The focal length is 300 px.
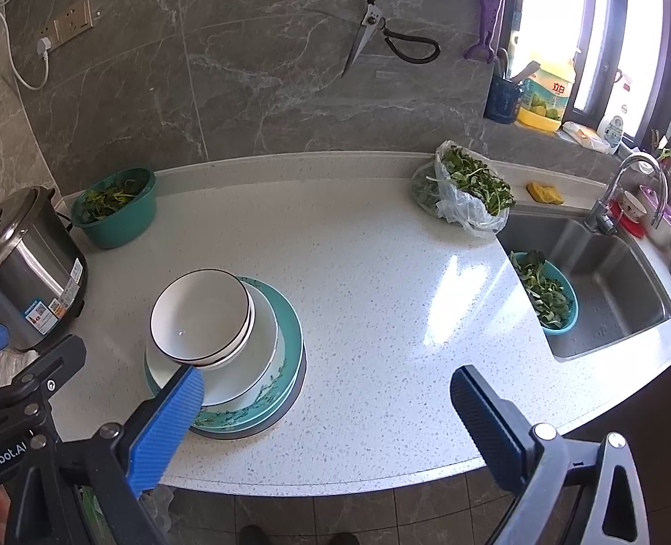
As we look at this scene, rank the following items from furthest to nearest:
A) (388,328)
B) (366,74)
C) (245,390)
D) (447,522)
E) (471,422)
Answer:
(447,522) > (366,74) > (388,328) > (245,390) > (471,422)

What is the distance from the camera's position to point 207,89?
46.1 cm

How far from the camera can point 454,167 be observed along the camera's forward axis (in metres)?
0.58

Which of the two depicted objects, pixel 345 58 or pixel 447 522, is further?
pixel 447 522

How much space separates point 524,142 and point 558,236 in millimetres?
410

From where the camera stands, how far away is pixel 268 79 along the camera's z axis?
480 mm

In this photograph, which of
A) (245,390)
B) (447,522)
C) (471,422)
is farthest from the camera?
(447,522)

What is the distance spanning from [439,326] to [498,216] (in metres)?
0.31

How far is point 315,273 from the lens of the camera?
45.5 cm

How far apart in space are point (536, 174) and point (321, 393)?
35.65 inches

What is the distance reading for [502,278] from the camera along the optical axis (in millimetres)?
456

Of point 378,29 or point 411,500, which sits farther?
point 411,500

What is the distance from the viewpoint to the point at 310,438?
0.994 ft

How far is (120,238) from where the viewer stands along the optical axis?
0.47 meters

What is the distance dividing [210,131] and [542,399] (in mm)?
755

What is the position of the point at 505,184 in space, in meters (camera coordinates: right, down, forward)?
(0.373, -0.193, 0.557)

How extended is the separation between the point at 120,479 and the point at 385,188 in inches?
24.74

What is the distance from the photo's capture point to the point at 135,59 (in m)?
0.36

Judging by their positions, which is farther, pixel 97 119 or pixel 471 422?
pixel 97 119

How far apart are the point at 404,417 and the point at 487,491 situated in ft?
3.78

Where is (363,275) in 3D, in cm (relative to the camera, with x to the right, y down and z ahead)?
(4.3, 0.5, 45.4)

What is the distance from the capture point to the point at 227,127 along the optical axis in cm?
53.3

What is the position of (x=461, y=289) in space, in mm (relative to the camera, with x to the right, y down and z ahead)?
(198, 25, 441)
